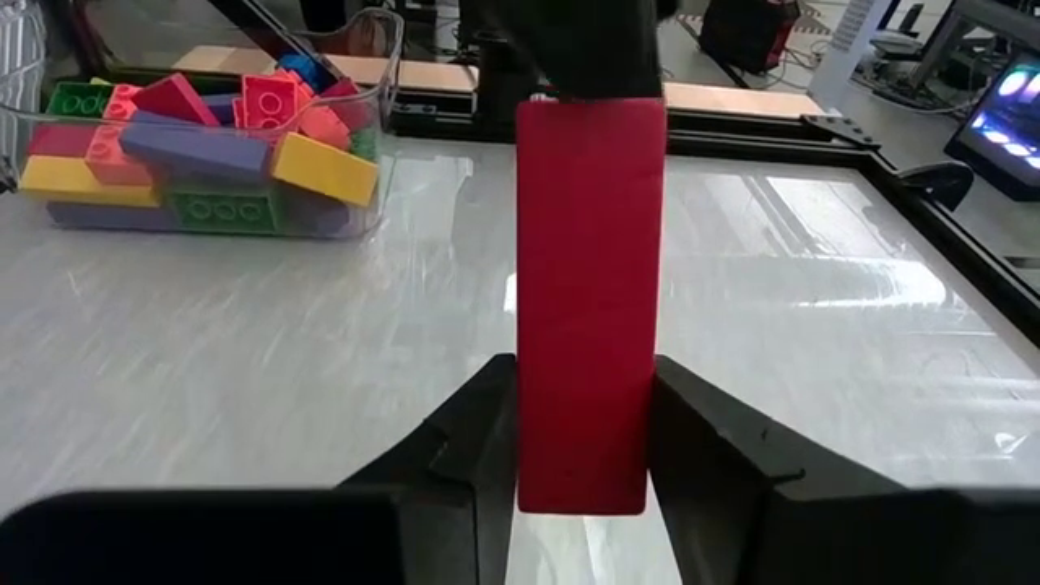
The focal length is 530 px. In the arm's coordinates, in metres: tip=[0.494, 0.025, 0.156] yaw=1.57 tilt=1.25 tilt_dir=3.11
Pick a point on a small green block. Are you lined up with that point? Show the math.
Small green block: pixel (77, 99)
Going straight down, the gripper lands at: (571, 381)
Gap right in the image: about -0.311 m
Gap up in the image: about 0.291 m
Image right, in the arm's axes = (cos(yaw), sin(yaw)) = (cos(1.57), sin(1.57)) = (0.001, 1.000)
Image up, in the arm's axes = (-sin(yaw), cos(yaw)) = (-1.000, 0.001)
Move = gap right * image right + gap up * image up = -0.311 * (0.001, 1.000) + 0.291 * (-1.000, 0.001) = (-0.291, -0.311) m
Target = tip + move = (0.494, 0.025) + (-0.291, -0.311) = (0.203, -0.286) m
Length of the move = sqrt((-0.291)^2 + (-0.311)^2) = 0.426 m
Lined up (within 0.02 m)? 0.426 >= 0.02, so no
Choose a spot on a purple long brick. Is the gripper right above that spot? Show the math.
Purple long brick: pixel (192, 151)
Going straight down, the gripper lands at: (571, 381)
Gap right in the image: about -0.196 m
Gap up in the image: about 0.216 m
Image right, in the arm's axes = (cos(yaw), sin(yaw)) = (cos(1.57), sin(1.57)) = (0.001, 1.000)
Image up, in the arm's axes = (-sin(yaw), cos(yaw)) = (-1.000, 0.001)
Move = gap right * image right + gap up * image up = -0.196 * (0.001, 1.000) + 0.216 * (-1.000, 0.001) = (-0.216, -0.196) m
Target = tip + move = (0.494, 0.025) + (-0.216, -0.196) = (0.278, -0.171) m
Length of the move = sqrt((-0.216)^2 + (-0.196)^2) = 0.292 m
Lined up (within 0.02 m)? 0.292 >= 0.02, so no
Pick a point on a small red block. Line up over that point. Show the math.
Small red block: pixel (168, 98)
Going straight down, the gripper lands at: (571, 381)
Gap right in the image: about -0.220 m
Gap up in the image: about 0.247 m
Image right, in the arm's axes = (cos(yaw), sin(yaw)) = (cos(1.57), sin(1.57)) = (0.001, 1.000)
Image up, in the arm's axes = (-sin(yaw), cos(yaw)) = (-1.000, 0.001)
Move = gap right * image right + gap up * image up = -0.220 * (0.001, 1.000) + 0.247 * (-1.000, 0.001) = (-0.247, -0.220) m
Target = tip + move = (0.494, 0.025) + (-0.247, -0.220) = (0.247, -0.195) m
Length of the move = sqrt((-0.247)^2 + (-0.220)^2) = 0.331 m
Lined up before the move (within 0.02 m)? 0.331 >= 0.02, so no
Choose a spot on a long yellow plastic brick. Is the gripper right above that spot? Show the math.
Long yellow plastic brick: pixel (322, 169)
Going straight down, the gripper lands at: (571, 381)
Gap right in the image: about -0.128 m
Gap up in the image: about 0.234 m
Image right, in the arm's axes = (cos(yaw), sin(yaw)) = (cos(1.57), sin(1.57)) = (0.001, 1.000)
Image up, in the arm's axes = (-sin(yaw), cos(yaw)) = (-1.000, 0.001)
Move = gap right * image right + gap up * image up = -0.128 * (0.001, 1.000) + 0.234 * (-1.000, 0.001) = (-0.234, -0.128) m
Target = tip + move = (0.494, 0.025) + (-0.234, -0.128) = (0.260, -0.103) m
Length of the move = sqrt((-0.234)^2 + (-0.128)^2) = 0.267 m
Lined up (within 0.02 m)? 0.267 >= 0.02, so no
